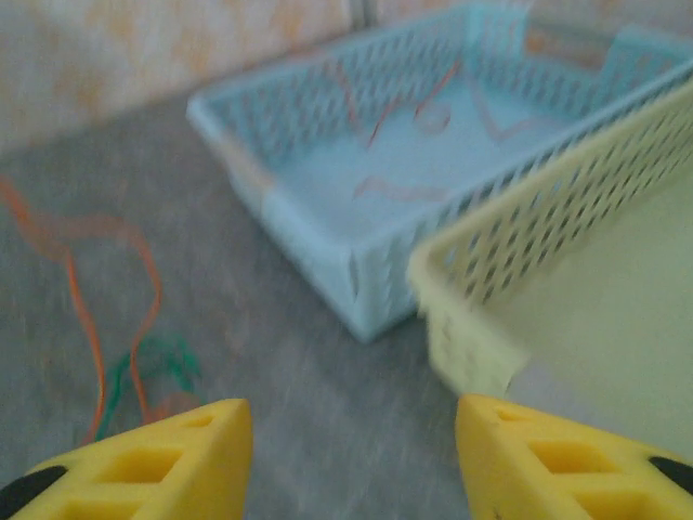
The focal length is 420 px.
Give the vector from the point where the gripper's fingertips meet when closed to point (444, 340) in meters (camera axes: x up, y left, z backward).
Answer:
(-0.003, -0.042, -0.098)

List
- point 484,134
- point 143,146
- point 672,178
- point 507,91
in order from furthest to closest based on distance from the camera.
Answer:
point 143,146, point 507,91, point 484,134, point 672,178

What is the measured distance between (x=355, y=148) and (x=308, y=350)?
208mm

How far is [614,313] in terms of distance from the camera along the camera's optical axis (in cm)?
23.4

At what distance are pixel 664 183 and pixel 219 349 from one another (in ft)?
1.059

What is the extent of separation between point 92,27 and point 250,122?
301 millimetres

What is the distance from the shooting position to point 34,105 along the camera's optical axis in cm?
48.6

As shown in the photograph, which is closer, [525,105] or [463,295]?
[463,295]

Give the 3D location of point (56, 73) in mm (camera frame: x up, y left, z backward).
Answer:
(211, 338, -482)

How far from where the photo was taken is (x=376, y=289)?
0.690 feet

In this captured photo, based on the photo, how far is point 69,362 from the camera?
260 millimetres

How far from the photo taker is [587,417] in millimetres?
122

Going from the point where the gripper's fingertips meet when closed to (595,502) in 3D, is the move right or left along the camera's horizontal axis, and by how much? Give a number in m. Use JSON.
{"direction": "right", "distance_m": 0.034}

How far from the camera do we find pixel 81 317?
0.284 m

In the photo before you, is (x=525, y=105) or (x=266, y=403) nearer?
(x=266, y=403)

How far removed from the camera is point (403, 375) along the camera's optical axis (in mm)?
228

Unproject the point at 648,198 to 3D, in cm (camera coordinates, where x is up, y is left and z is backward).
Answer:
(4.0, -20.6, -29.1)

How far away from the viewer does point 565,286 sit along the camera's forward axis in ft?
0.823

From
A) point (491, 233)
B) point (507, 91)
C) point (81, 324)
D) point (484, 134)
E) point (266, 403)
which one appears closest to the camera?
point (491, 233)

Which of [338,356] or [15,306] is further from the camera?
[15,306]

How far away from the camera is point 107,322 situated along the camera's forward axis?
0.915ft

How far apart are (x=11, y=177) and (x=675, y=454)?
57.6cm

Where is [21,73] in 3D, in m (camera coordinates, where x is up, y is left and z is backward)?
(0.203, 0.365, -0.464)

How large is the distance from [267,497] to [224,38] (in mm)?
561

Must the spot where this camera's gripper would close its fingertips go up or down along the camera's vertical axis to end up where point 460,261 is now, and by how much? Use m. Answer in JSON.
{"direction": "up", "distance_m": 0.033}

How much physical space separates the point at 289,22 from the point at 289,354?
528mm

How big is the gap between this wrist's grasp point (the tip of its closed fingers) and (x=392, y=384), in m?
0.138
